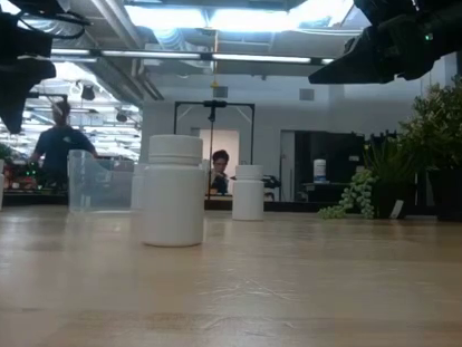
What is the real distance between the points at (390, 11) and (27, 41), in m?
0.44
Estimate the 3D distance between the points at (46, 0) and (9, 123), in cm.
15.9
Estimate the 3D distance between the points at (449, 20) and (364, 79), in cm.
11.2
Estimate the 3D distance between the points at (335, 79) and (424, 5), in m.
0.16
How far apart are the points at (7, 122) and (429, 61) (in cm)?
49.1
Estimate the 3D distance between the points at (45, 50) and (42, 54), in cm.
0.6
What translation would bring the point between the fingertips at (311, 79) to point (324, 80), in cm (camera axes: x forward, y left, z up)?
-0.8, -1.3, -0.3
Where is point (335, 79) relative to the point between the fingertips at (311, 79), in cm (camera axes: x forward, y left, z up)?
-1.2, -2.6, -0.3
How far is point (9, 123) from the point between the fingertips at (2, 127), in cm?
3.7
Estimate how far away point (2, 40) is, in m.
0.44
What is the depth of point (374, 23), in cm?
45.5
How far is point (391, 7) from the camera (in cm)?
40.6
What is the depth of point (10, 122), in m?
0.46
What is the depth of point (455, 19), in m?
0.41
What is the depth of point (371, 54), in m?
0.41
